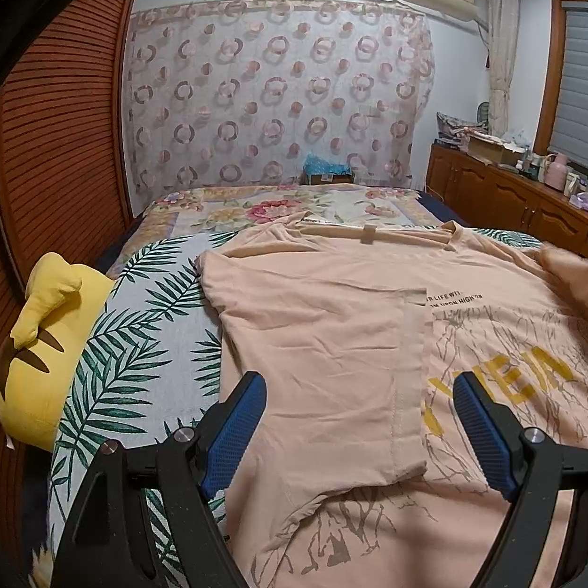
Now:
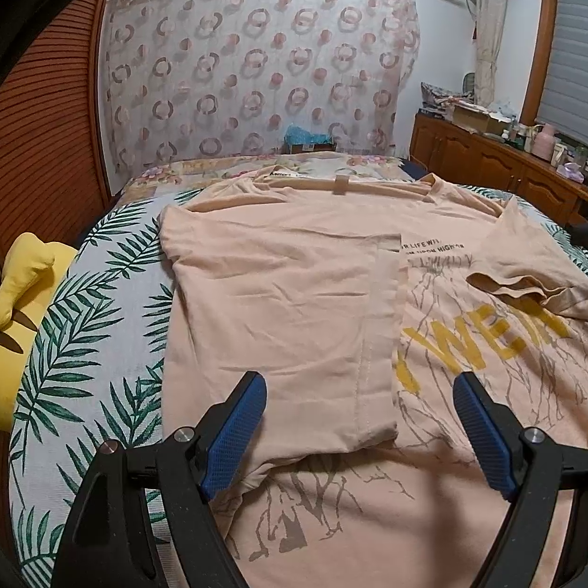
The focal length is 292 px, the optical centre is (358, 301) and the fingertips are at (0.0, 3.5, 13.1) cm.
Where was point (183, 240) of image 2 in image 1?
[224, 288]
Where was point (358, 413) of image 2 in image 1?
[394, 453]
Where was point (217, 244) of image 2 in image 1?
[256, 294]
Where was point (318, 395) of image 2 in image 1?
[359, 438]
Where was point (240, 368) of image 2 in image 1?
[289, 414]
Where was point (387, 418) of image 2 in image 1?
[418, 458]
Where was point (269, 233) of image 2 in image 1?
[305, 285]
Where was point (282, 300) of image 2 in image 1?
[323, 352]
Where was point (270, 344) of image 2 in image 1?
[314, 394]
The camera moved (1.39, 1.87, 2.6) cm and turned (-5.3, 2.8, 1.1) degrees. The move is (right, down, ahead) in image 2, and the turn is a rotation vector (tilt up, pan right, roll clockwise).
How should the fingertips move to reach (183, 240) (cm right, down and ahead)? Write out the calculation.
In image 1: (224, 288)
Lens distortion: too large to triangulate
Estimated depth ≈ 19.3 cm
Right of the camera ≈ -13.7 cm
Down from the camera ≈ -4.7 cm
Offset = (right, down, depth) − fingertips = (-13.7, -4.7, 19.3) − (0.0, 3.5, 13.1) = (-13.7, -8.2, 6.2) cm
Would closing now pinch that exact spot? no
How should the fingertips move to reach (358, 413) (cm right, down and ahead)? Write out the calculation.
In image 1: (394, 453)
Lens distortion: too large to triangulate
Estimated depth ≈ 12.7 cm
Right of the camera ≈ 0.0 cm
Down from the camera ≈ 5.1 cm
Offset = (right, down, depth) − fingertips = (0.0, 5.1, 12.7) − (0.0, 3.5, 13.1) = (0.0, 1.6, -0.4) cm
Would closing now pinch that exact spot? maybe
